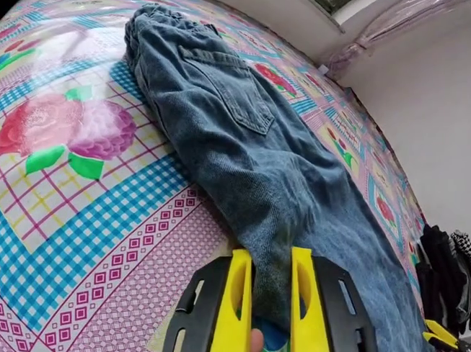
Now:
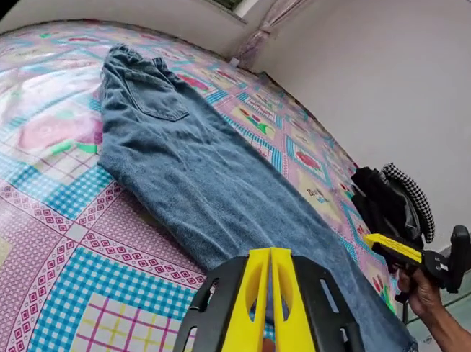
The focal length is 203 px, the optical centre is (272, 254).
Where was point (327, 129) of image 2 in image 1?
[401, 168]
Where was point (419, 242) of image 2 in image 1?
[462, 328]
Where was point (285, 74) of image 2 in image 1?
[371, 95]
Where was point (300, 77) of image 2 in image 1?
[386, 104]
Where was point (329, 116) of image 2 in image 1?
[407, 155]
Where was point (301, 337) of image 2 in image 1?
moved
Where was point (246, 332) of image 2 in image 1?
moved
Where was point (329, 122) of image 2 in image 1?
[405, 161]
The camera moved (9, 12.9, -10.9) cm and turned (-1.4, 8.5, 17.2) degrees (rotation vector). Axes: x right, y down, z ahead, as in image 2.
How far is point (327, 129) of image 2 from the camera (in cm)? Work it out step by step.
Same point in image 1: (401, 168)
Lens distortion: too large to triangulate
Depth by eye: about 153.9 cm
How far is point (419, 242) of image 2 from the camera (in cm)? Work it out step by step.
Same point in image 1: (462, 328)
Lens distortion: too large to triangulate
Depth by eye: about 99.7 cm
